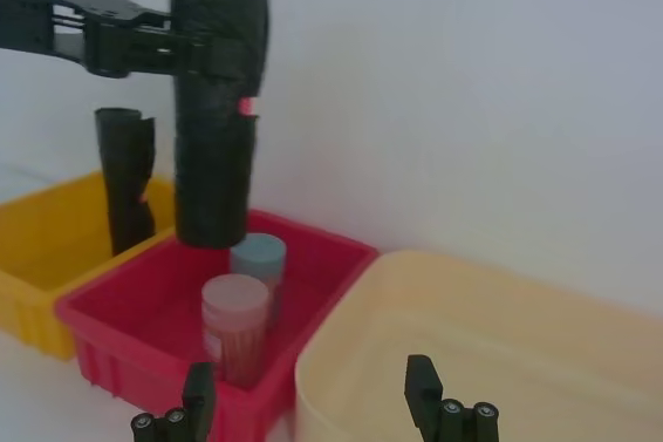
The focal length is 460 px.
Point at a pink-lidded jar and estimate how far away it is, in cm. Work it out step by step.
Location: (234, 298)
Endpoints: (204, 331), (265, 331)
Span in the image = 265 − 204 = 61 px
Physical span ≈ 4.9 cm
Depth = focal length × physical span ÷ span in the image = 460 × 4.9 ÷ 61 = 37.0 cm
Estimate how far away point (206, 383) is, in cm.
15.8
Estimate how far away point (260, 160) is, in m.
0.515
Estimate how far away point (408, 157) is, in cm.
43.9
